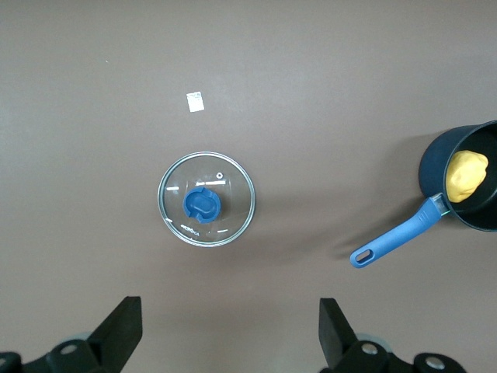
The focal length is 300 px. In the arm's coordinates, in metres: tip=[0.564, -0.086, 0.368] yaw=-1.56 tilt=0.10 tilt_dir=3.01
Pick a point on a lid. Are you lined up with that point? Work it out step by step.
Lid: at (206, 200)
Spot straight below the gripper: (248, 185)
Error right in the picture ≈ -0.066 m
Error up in the picture ≈ -0.014 m
Picture right, in the arm's axes = (cos(yaw), sin(yaw)) = (cos(-1.56), sin(-1.56)) = (0.011, -1.000)
Picture up, in the arm's axes = (-sin(yaw), cos(yaw)) = (1.000, 0.011)
Move = error right * picture right + error up * picture up = -0.066 * (0.011, -1.000) + (-0.014) * (1.000, 0.011) = (-0.015, 0.066) m
Target = tip + move = (0.564, -0.086) + (-0.015, 0.066) = (0.549, -0.020) m
Distance to move = sqrt((-0.015)^2 + 0.066^2) = 0.068 m
Lined up (within 0.02 m)? 0.068 >= 0.02, so no
